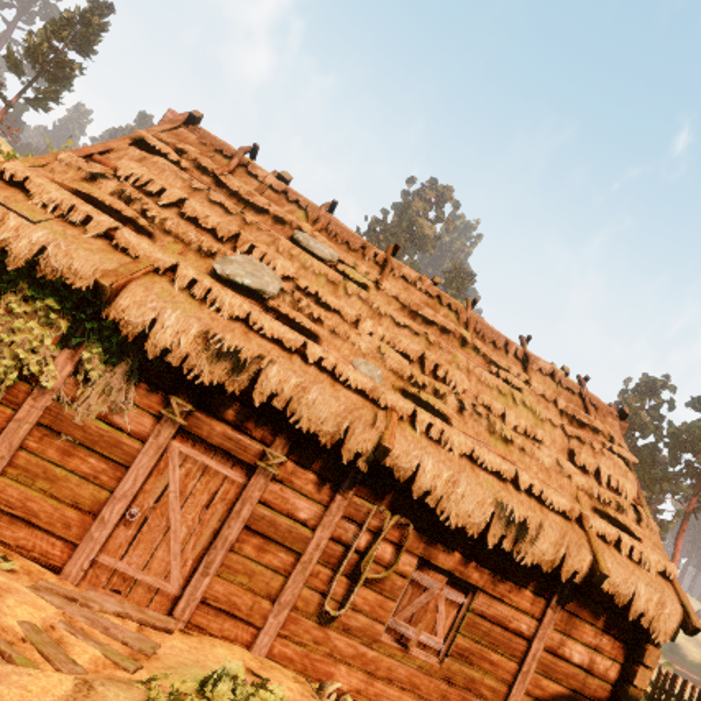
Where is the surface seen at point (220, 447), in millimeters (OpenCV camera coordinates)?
(-1757, 1375, 7428)

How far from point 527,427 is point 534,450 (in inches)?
24.6

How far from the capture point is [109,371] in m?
7.34

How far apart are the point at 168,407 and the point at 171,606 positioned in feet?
8.74

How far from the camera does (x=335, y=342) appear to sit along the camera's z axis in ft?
29.0

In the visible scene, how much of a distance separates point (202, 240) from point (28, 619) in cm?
574

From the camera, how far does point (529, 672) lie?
7504 millimetres

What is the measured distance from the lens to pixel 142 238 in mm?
7929

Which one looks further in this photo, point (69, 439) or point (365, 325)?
point (365, 325)

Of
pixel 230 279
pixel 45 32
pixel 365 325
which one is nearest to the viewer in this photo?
pixel 230 279

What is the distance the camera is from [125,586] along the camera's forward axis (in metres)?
6.96

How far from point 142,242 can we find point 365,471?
441cm

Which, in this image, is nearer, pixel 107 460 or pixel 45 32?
pixel 107 460

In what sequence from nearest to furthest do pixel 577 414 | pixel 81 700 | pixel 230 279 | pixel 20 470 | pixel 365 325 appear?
pixel 81 700, pixel 20 470, pixel 230 279, pixel 365 325, pixel 577 414

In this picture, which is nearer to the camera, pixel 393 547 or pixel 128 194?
pixel 393 547

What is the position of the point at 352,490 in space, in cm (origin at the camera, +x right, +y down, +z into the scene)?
(4, 206, 755)

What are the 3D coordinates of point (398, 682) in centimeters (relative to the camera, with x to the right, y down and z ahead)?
(70, 493, 722)

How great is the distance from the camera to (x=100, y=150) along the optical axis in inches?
380

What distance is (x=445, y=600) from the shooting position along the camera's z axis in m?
7.73

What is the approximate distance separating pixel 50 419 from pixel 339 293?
16.5 ft

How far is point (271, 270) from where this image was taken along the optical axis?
913cm

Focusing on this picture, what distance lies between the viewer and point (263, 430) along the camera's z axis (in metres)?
7.57

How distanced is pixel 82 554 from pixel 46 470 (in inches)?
45.2
